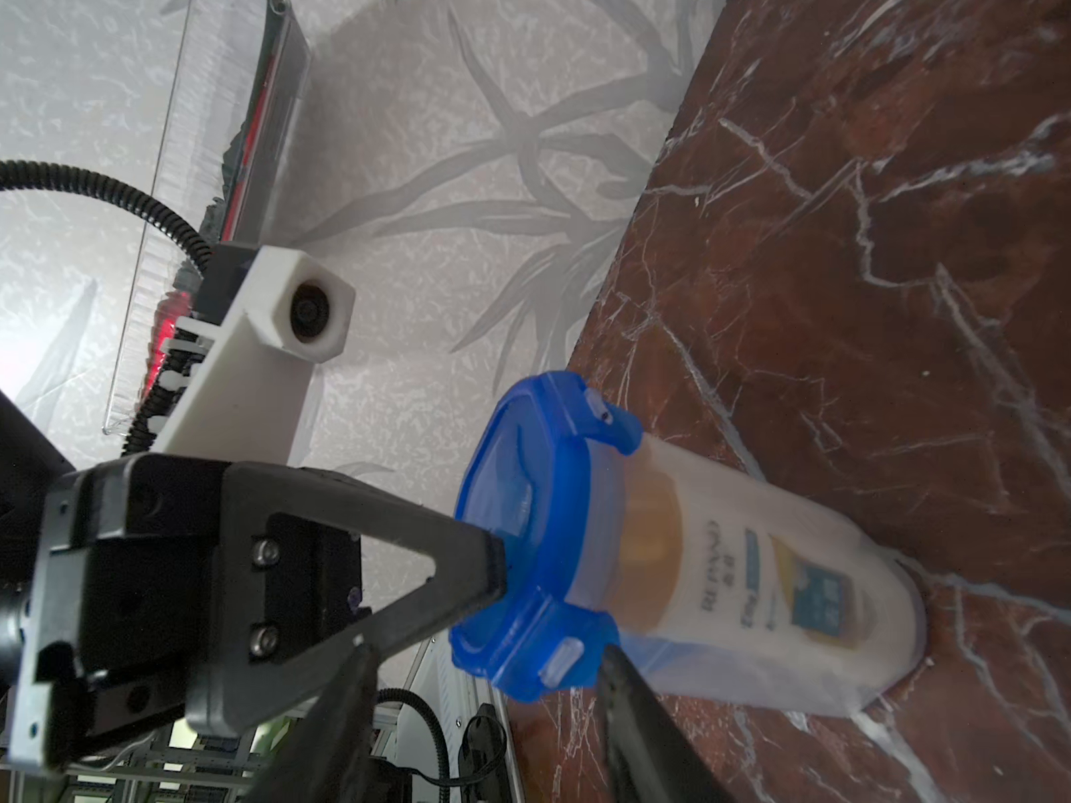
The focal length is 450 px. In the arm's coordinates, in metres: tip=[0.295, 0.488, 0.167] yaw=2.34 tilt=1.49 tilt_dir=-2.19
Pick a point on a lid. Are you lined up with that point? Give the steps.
Lid: at (534, 642)
Where the gripper would land, going straight down: (967, 773)
Gap right in the image ≈ -0.004 m
Gap up in the image ≈ 0.009 m
Image right, in the arm's axes = (cos(yaw), sin(yaw)) = (cos(2.34), sin(2.34)) = (-0.696, 0.718)
Image up, in the arm's axes = (-sin(yaw), cos(yaw)) = (-0.718, -0.696)
Move = gap right * image right + gap up * image up = -0.004 * (-0.696, 0.718) + 0.009 * (-0.718, -0.696) = (-0.004, -0.009) m
Target = tip + move = (0.295, 0.488) + (-0.004, -0.009) = (0.291, 0.479) m
Length of the move = sqrt((-0.004)^2 + (-0.009)^2) = 0.010 m
Lined up (within 0.02 m)? 0.010 < 0.02, so yes
